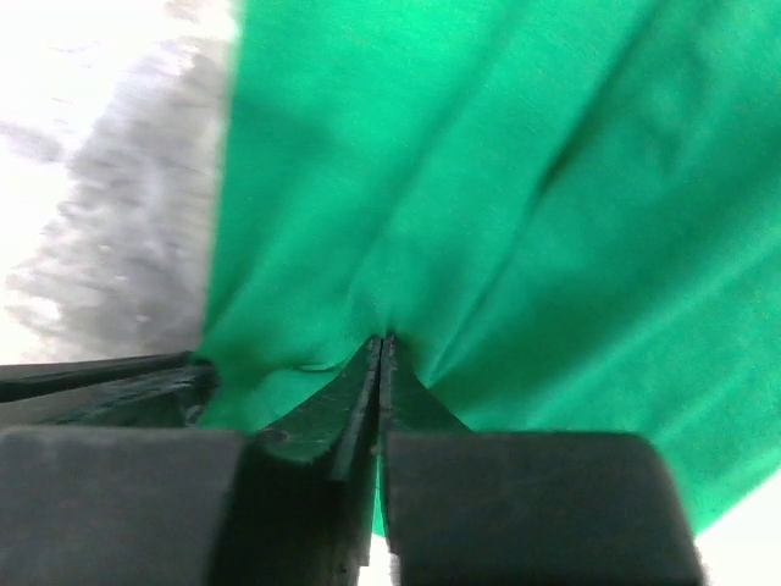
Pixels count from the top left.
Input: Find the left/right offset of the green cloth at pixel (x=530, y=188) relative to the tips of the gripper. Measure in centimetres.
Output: right: 3.9 cm
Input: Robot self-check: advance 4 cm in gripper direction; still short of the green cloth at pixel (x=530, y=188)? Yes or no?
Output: no
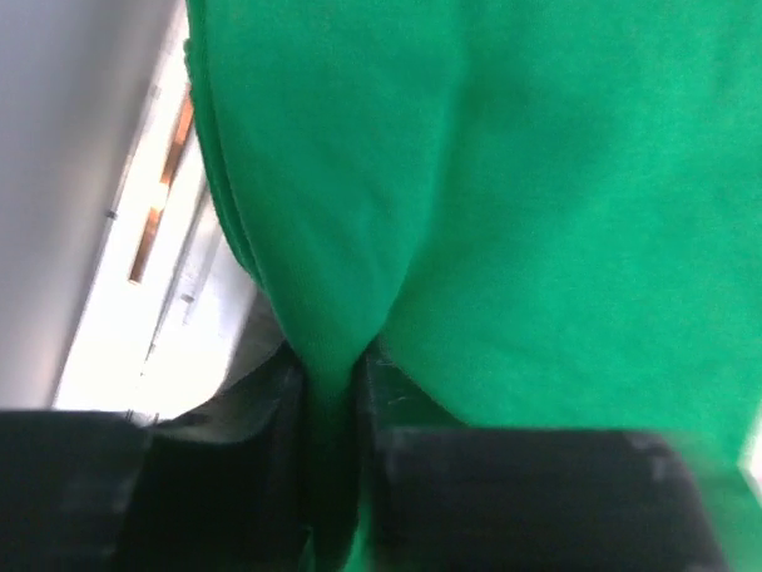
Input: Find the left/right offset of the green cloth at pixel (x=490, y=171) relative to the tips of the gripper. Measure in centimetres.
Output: right: 4.7 cm
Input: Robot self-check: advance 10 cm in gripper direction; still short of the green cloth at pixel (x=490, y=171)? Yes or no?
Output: no
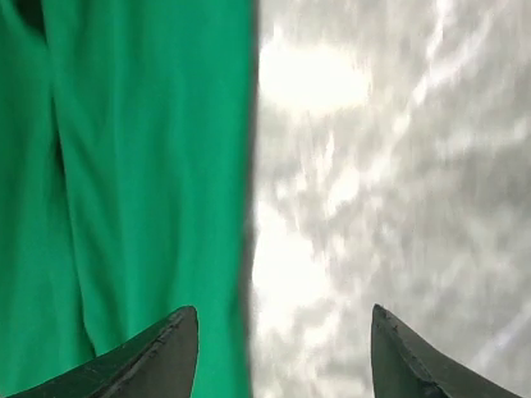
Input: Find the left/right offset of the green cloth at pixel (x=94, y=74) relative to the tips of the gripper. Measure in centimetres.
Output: left: 10.8 cm
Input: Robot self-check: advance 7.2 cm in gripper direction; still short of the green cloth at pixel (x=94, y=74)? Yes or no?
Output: yes
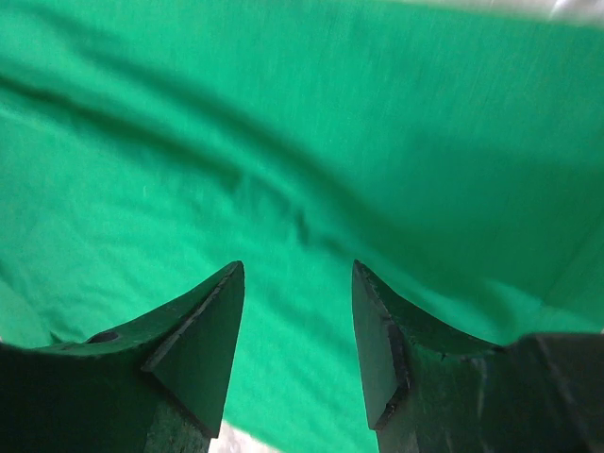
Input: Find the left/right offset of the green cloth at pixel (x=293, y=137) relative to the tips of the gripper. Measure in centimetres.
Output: left: 0.2 cm
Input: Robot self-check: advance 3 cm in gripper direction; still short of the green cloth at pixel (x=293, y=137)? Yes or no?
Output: yes
